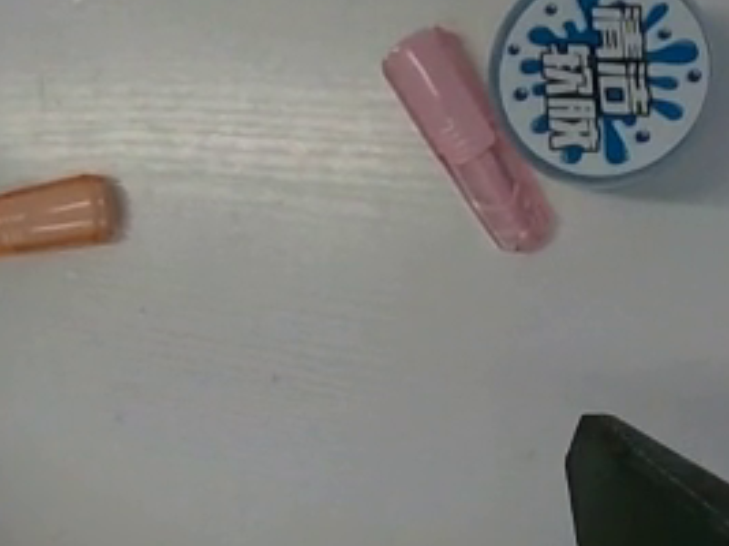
Not the pixel distance, the real one: how far is point (713, 386) from point (615, 15) in centimetres?
Answer:
13.9
i need the depth for point (4, 173)
(in centimetres)
Answer:
43.1
Could you work out the distance between point (277, 184) and point (361, 419) in centimetres?
Answer:
9.4
Which is farther from the spot the photo was taken from, point (361, 419) or point (615, 15)?
Answer:
point (361, 419)
